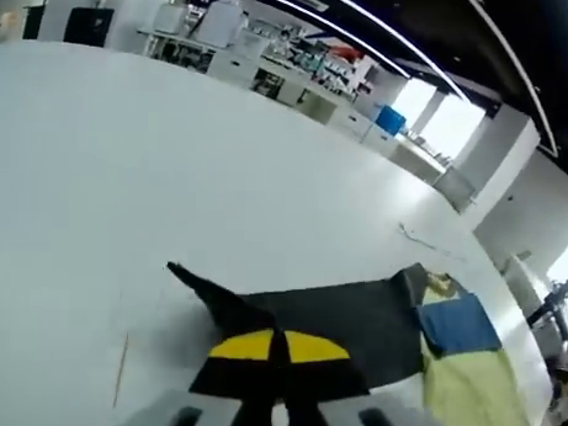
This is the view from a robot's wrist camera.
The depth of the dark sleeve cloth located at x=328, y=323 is 0.24 m.
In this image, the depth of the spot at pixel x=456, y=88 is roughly 4.69 m.
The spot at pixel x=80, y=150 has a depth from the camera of 0.26 m.
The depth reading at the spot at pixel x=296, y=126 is 0.77 m.
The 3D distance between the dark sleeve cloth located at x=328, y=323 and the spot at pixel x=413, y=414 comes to 0.20 m.
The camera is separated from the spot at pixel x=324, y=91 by 2.66 m.
